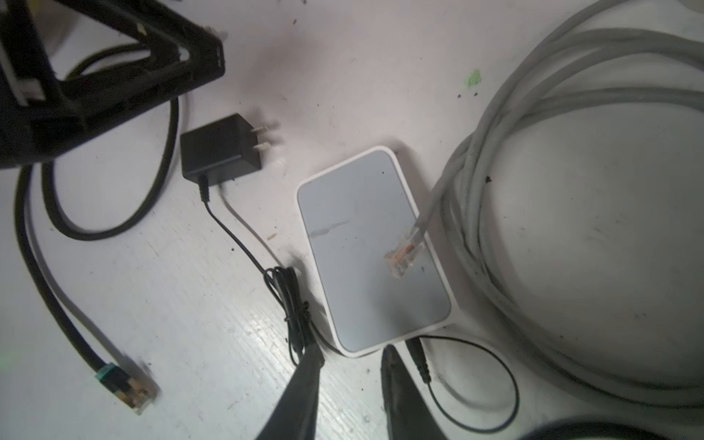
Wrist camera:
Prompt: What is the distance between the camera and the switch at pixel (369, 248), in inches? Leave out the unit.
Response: 5.6

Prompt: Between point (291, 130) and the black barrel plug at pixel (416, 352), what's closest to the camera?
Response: black barrel plug at pixel (416, 352)

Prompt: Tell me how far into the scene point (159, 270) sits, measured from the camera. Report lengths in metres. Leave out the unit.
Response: 0.197

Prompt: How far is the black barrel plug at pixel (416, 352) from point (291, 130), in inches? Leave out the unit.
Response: 6.6

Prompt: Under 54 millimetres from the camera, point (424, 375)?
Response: no

